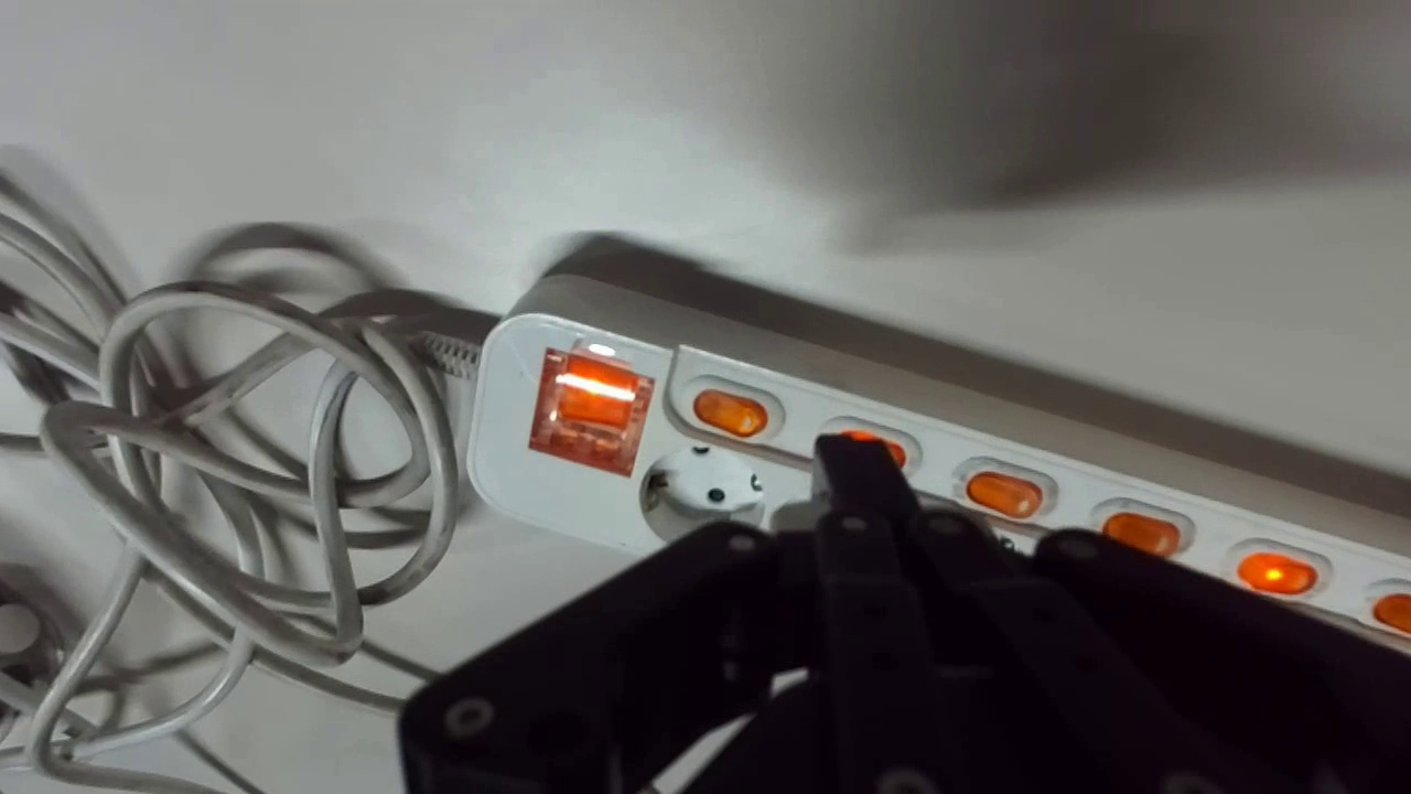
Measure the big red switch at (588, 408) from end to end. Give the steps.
Actual span ≈ 3.2 cm
Endpoints: (538, 396), (644, 423)
Span in the image = √((644 - 538)² + (423 - 396)²) = 109 px
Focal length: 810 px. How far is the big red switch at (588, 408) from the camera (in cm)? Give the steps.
Distance = focal length · actual span / span in the image = 810 · 3.2 / 109 = 23.8 cm
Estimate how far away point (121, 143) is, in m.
0.261
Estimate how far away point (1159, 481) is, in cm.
23.5
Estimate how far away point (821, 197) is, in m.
0.242
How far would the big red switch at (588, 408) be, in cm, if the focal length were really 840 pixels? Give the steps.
Distance = focal length · actual span / span in the image = 840 · 3.2 / 109 = 24.7 cm
